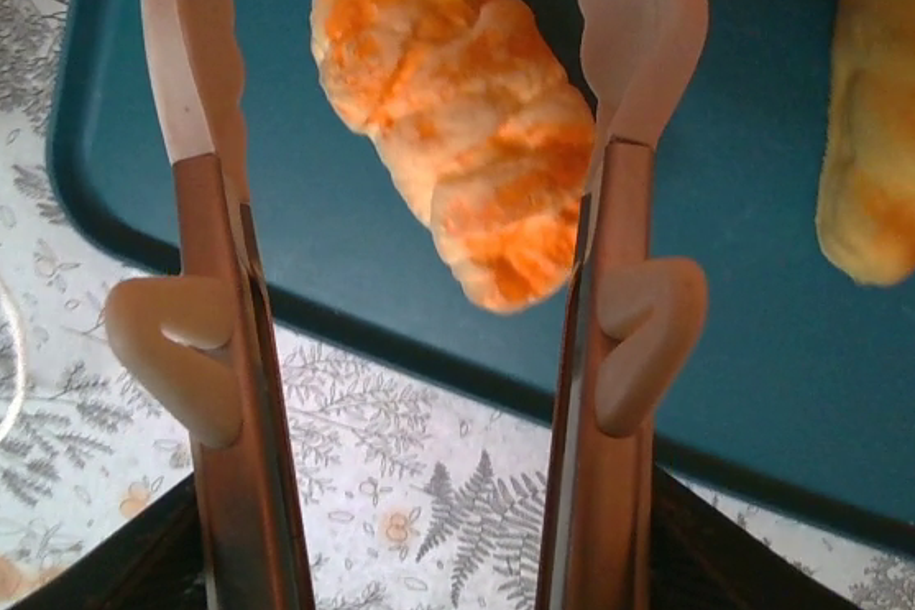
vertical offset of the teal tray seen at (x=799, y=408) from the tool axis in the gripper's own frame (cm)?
It's 7.5 cm down.
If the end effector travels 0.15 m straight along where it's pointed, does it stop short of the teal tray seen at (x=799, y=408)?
no
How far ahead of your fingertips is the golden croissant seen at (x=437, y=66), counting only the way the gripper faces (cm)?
Still 10.3 cm.
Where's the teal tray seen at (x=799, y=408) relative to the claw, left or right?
right
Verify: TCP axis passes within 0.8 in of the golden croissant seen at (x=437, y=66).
no
